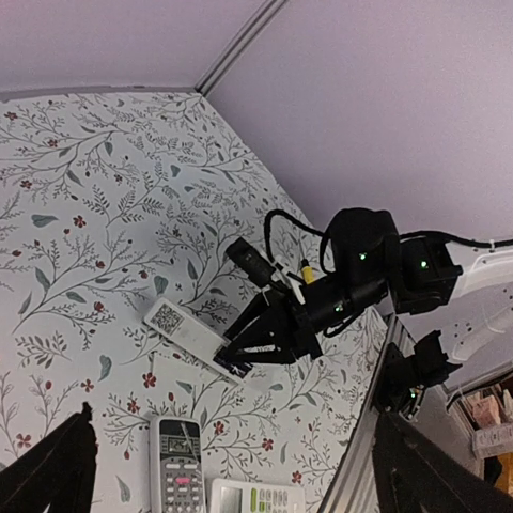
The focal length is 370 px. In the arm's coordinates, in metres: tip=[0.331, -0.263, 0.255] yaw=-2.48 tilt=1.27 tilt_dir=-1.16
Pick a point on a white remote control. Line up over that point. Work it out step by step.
White remote control: pixel (176, 480)
Where the gripper would land: (50, 472)
Offset right in the image ≈ 0.114 m
Offset up in the image ≈ 0.014 m (measured parallel to the ground, though from here the point appears below the landing spot)
Image right, in the arm's axes = (cos(yaw), sin(yaw)) = (cos(-2.48), sin(-2.48)) = (-0.789, -0.614)
Image up, in the arm's axes = (-sin(yaw), cos(yaw)) = (0.614, -0.789)
Move = offset right × image right + offset up × image up = 0.114 × (-0.789, -0.614) + 0.014 × (0.614, -0.789) = (-0.081, -0.081) m
Goal = tip + move = (0.331, -0.263) + (-0.081, -0.081) = (0.250, -0.344) m
Length of the move = √((-0.081)² + (-0.081)²) = 0.115 m
Already lined up (within 0.02 m)? 0.115 ≥ 0.02, so no
